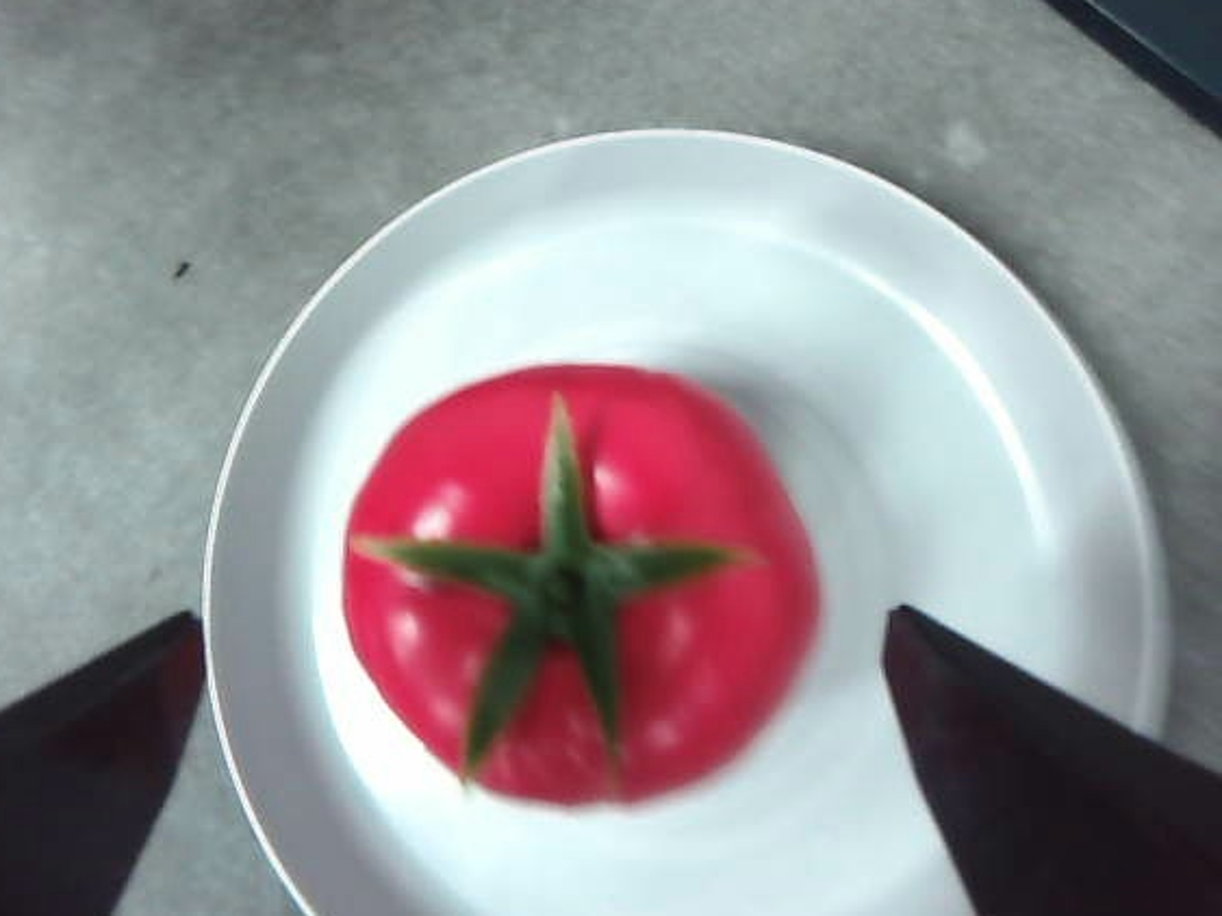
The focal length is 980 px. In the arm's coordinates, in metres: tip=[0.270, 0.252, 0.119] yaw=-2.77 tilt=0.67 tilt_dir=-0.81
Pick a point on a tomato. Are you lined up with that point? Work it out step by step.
Tomato: at (582, 576)
Where the gripper would land if lowered straight down: (592, 641)
Error right in the image ≈ -0.002 m
Error up in the image ≈ 0.009 m
Image right, in the arm's axes = (cos(yaw), sin(yaw)) = (cos(-2.77), sin(-2.77)) = (-0.932, -0.363)
Image up, in the arm's axes = (-sin(yaw), cos(yaw)) = (0.363, -0.932)
Move = error right * image right + error up * image up = -0.002 * (-0.932, -0.363) + 0.009 * (0.363, -0.932) = (0.005, -0.008) m
Goal = tip + move = (0.270, 0.252) + (0.005, -0.008) = (0.275, 0.244) m
Length of the move = sqrt(0.005^2 + (-0.008)^2) = 0.009 m
Lined up (within 0.02 m)? 0.009 < 0.02, so yes
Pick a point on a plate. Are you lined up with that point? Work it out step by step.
Plate: at (949, 450)
Where the gripper would land if lowered straight down: (592, 641)
Error right in the image ≈ 0.058 m
Error up in the image ≈ 0.038 m
Image right, in the arm's axes = (cos(yaw), sin(yaw)) = (cos(-2.77), sin(-2.77)) = (-0.932, -0.363)
Image up, in the arm's axes = (-sin(yaw), cos(yaw)) = (0.363, -0.932)
Move = error right * image right + error up * image up = 0.058 * (-0.932, -0.363) + 0.038 * (0.363, -0.932) = (-0.040, -0.056) m
Goal = tip + move = (0.270, 0.252) + (-0.040, -0.056) = (0.230, 0.196) m
Length of the move = sqrt((-0.040)^2 + (-0.056)^2) = 0.069 m
Lined up (within 0.02 m)? 0.069 >= 0.02, so no
